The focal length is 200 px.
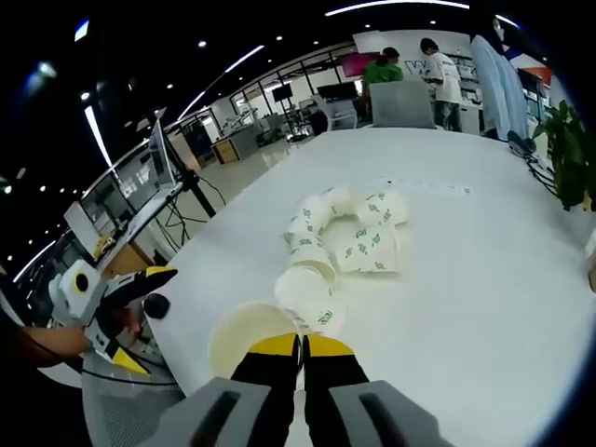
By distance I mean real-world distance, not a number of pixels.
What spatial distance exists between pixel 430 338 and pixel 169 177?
75.3 cm

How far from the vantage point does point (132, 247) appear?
4.204 ft

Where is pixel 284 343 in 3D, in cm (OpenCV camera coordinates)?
(-0.8, 5.4, 9.3)

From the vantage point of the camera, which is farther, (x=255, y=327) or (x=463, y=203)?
(x=463, y=203)

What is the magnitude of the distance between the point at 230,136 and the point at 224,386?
5200mm

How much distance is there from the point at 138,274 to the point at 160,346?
19.5cm

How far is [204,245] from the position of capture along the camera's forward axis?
0.506 m

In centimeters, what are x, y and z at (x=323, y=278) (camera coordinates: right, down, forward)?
(2.5, 4.0, 20.2)

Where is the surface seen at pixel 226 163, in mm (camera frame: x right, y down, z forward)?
(-2013, -2139, 4852)

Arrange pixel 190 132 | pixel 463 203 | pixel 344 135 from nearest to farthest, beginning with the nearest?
pixel 463 203
pixel 344 135
pixel 190 132

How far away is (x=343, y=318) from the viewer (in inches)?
9.15

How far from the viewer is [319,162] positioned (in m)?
0.659

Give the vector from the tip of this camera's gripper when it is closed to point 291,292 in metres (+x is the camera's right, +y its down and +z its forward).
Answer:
(-0.020, -0.003, 0.066)

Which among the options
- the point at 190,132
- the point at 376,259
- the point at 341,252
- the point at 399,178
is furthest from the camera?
the point at 190,132

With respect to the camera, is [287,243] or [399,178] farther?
[399,178]

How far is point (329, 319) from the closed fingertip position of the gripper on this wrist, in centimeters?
8.4

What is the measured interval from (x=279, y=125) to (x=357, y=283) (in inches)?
217.23

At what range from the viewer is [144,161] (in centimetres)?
403.2

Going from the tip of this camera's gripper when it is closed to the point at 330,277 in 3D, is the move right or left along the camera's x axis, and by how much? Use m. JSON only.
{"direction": "right", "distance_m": 0.030}

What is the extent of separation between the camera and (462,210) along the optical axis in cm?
28.6

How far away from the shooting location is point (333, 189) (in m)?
0.357

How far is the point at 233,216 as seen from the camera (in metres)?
0.568

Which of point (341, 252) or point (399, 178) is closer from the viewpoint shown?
point (341, 252)

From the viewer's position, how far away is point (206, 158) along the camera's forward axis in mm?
5394

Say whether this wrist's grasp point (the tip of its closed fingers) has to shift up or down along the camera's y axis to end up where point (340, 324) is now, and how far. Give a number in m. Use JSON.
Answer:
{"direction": "down", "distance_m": 0.050}

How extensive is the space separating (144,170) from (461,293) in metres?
6.451

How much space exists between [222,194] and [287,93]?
2577 mm
